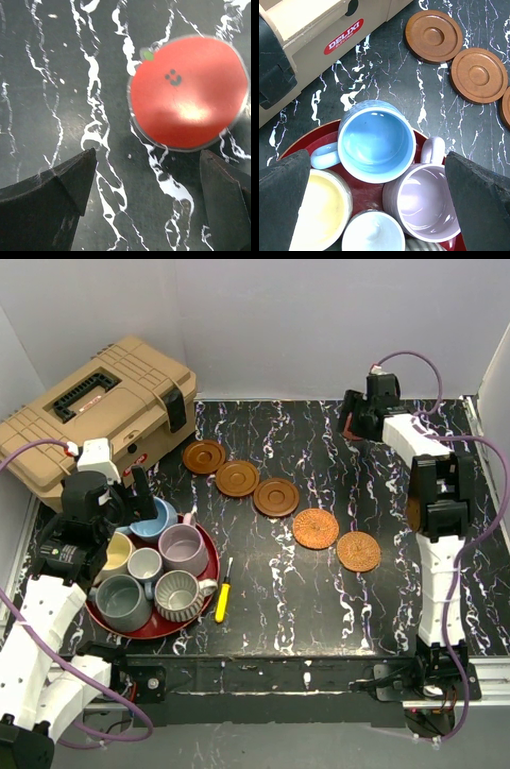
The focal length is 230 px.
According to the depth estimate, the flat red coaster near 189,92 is 16.0 cm from the camera.
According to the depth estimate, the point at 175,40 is 16.1 cm from the camera.
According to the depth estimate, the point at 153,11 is 16.5 cm from the camera.
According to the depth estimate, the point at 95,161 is 15.5 cm from the camera.
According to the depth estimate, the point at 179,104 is 16.4 cm from the camera.
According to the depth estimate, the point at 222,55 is 14.9 cm from the camera.
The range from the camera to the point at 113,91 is 18.4 cm.
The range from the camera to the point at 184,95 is 16.2 cm.
